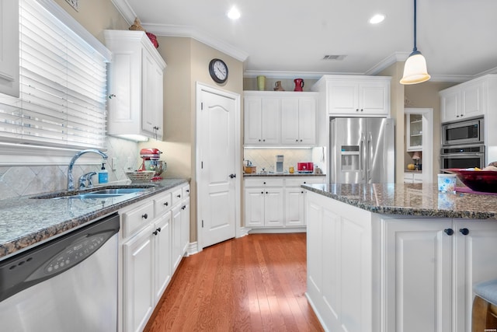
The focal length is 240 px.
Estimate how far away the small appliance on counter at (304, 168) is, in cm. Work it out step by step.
Edge pixels: (297, 167), (313, 167)
Real size ≈ 28.5 cm
Size in the image = 313 − 297 = 16 px
Distance = focal length × real size ÷ size in the image = 240 × 28.5 ÷ 16 = 427.5 cm
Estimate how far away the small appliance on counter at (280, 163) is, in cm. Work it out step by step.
Edge pixels: (280, 154), (279, 172)
Real size ≈ 31.9 cm
Size in the image = √((280 − 279)² + (172 − 154)²) = 18 px
Distance = focal length × real size ÷ size in the image = 240 × 31.9 ÷ 18 = 425.3 cm
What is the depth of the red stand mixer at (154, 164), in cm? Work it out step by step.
Edge pixels: (153, 147), (153, 180)
Real size ≈ 34.5 cm
Size in the image = 180 − 147 = 33 px
Distance = focal length × real size ÷ size in the image = 240 × 34.5 ÷ 33 = 250.9 cm
